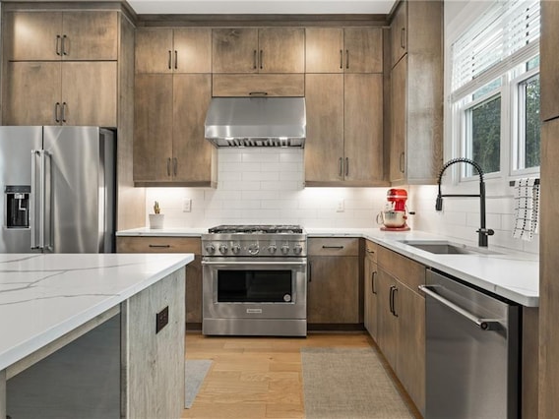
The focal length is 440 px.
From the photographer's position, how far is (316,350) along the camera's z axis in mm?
3369

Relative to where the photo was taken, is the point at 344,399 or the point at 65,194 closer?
the point at 344,399

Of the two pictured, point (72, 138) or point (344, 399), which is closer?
point (344, 399)

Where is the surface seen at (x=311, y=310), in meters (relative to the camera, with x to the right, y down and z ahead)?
(0.27, 0.86, 3.76)

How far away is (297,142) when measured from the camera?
4.12 metres

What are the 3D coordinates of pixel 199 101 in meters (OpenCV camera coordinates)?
(-0.74, -0.99, 4.00)

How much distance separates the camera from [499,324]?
1364mm

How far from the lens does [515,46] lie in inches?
100.0

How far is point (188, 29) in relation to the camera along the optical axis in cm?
399

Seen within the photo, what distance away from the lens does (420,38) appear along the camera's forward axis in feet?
11.6

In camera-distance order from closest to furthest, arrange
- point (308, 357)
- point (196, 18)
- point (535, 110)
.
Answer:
1. point (535, 110)
2. point (308, 357)
3. point (196, 18)

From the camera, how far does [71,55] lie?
374cm

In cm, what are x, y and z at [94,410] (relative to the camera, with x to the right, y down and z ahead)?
(-55, 60, 129)

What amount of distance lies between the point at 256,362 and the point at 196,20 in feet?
9.92

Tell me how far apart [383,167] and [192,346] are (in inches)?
89.9

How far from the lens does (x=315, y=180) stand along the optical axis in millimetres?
4039

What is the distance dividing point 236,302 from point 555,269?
287 cm

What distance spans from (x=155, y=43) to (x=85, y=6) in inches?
25.3

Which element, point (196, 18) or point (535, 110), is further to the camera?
point (196, 18)

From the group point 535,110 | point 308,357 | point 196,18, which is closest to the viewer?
point 535,110

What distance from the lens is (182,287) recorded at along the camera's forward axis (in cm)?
191

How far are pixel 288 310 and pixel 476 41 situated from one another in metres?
2.45

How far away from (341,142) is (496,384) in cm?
288
